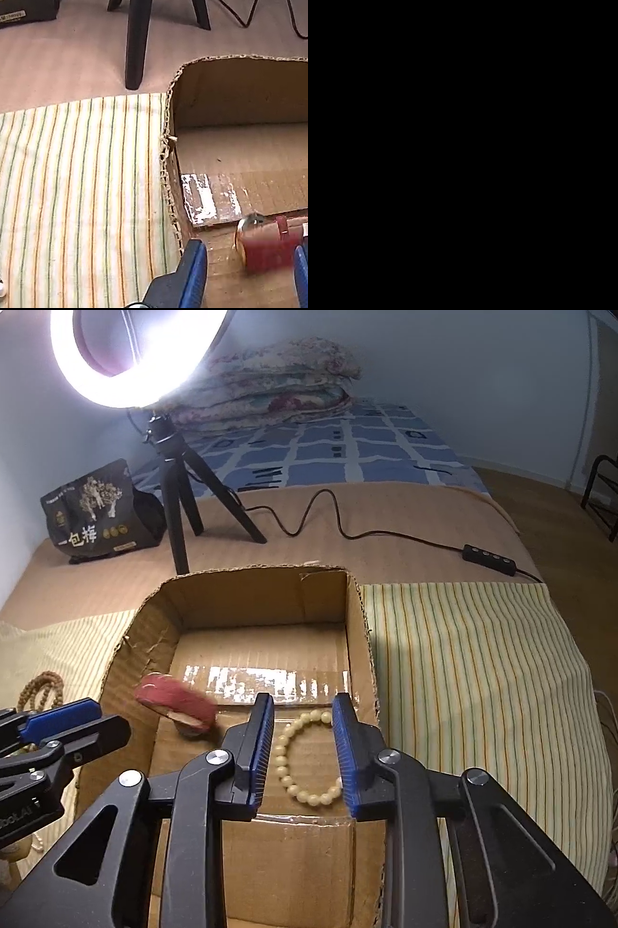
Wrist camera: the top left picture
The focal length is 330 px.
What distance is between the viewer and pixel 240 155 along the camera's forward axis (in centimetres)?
22.8

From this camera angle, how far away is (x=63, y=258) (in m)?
0.192

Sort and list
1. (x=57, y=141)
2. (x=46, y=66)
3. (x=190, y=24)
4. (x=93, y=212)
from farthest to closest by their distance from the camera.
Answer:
(x=190, y=24), (x=46, y=66), (x=57, y=141), (x=93, y=212)

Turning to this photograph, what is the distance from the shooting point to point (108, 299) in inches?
7.00

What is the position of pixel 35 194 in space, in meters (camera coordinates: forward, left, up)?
(0.217, 0.084, -0.026)

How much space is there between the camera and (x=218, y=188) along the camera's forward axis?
212 mm

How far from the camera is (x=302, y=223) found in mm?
162

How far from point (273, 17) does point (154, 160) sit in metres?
0.253

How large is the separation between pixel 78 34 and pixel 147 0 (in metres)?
0.103

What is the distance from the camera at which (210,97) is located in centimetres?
22.0

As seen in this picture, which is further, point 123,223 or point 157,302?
point 123,223

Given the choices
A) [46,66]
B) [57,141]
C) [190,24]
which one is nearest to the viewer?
[57,141]

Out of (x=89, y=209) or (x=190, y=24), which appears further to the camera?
(x=190, y=24)

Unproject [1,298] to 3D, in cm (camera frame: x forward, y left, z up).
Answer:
(17.6, 10.1, -8.5)

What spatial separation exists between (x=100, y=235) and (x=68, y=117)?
9.9 cm

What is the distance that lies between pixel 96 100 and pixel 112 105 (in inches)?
0.56

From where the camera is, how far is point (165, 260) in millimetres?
191

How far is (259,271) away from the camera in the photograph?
16.5 centimetres

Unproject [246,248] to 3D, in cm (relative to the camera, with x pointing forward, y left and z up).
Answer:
(16.4, -4.8, -5.1)

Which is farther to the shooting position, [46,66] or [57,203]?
[46,66]

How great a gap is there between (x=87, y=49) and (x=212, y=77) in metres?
0.154

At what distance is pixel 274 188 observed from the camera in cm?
21.3
